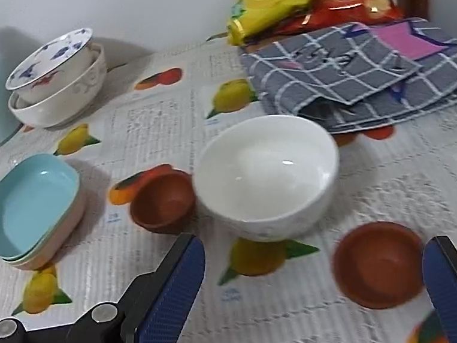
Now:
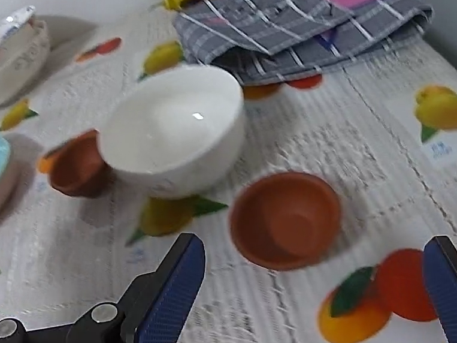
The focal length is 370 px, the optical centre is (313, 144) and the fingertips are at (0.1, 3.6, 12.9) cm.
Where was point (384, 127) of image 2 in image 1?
[455, 180]
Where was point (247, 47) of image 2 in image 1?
[327, 96]
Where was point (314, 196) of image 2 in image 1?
[402, 243]
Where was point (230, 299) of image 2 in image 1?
[327, 334]
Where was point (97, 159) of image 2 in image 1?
[183, 199]
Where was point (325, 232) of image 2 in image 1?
[411, 275]
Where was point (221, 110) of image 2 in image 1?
[313, 160]
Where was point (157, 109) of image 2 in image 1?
[245, 153]
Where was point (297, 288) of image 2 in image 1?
[387, 323]
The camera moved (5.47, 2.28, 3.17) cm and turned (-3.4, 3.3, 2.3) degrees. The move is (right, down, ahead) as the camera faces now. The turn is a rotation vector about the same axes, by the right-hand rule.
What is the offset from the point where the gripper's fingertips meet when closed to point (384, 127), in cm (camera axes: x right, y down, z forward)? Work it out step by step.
Same point in image 1: (455, 180)
Lens distortion: too large to triangulate
Estimated depth ≈ 30.2 cm
Right of the camera = (x − centre x) × depth / focal length = (384 − 313) × 30.2 / 370 = 5.8 cm
Down from the camera = (y − centre y) × depth / focal length = (127 − 144) × 30.2 / 370 = -1.4 cm
From the fingertips = (right, down, depth) − fingertips = (5.8, -1.4, 30.2) − (0.1, 3.6, 12.9) = (5.7, -5.0, 17.3) cm
Would the fingertips close on that exact spot? no
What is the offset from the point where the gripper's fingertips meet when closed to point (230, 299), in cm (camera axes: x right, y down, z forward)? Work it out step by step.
Same point in image 1: (327, 334)
Lens distortion: too large to triangulate
Estimated depth ≈ 21.9 cm
Right of the camera ≈ -5.3 cm
Down from the camera ≈ 10.0 cm
From the fingertips = (right, down, depth) − fingertips = (-5.3, 10.0, 21.9) − (0.1, 3.6, 12.9) = (-5.4, 6.4, 9.0) cm
Would the fingertips close on that exact spot? no
